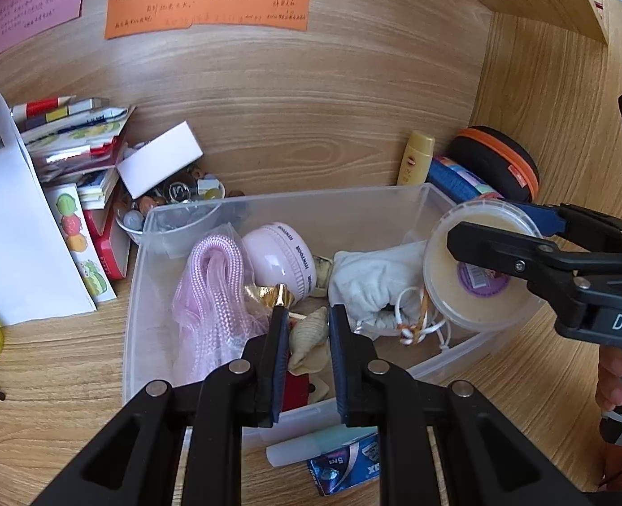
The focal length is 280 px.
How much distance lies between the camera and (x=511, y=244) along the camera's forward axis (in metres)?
0.09

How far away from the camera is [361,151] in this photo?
13.87 inches

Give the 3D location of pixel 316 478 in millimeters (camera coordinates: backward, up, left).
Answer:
(-117, -128, -3)

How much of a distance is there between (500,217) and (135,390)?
0.572 ft

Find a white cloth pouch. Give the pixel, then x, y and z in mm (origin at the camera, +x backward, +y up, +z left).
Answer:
[369, 273], at (-179, -14, -39)

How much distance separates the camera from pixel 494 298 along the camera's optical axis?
11.7 centimetres

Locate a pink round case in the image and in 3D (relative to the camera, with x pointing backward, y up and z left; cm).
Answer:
[282, 260], at (-17.5, -0.5, 1.8)

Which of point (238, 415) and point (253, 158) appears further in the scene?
point (253, 158)

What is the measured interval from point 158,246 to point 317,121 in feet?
0.75

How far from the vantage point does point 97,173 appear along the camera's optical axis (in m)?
0.16

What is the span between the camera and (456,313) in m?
0.13

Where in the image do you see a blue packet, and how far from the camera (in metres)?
[347, 466], 0.122 metres

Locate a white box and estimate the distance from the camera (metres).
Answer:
(158, 163), 0.190 metres

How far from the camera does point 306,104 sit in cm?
28.1

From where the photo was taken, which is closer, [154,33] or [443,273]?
[443,273]

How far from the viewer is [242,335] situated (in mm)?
123

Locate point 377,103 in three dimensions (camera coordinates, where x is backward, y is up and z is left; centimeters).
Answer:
(-31.3, 19.4, -8.7)

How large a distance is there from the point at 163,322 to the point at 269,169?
221 millimetres

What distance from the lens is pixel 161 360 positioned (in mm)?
125

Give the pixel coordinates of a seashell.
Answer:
[311, 336]

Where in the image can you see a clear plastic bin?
(419, 206)

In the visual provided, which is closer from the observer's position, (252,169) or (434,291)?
(434,291)

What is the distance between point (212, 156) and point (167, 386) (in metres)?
0.26
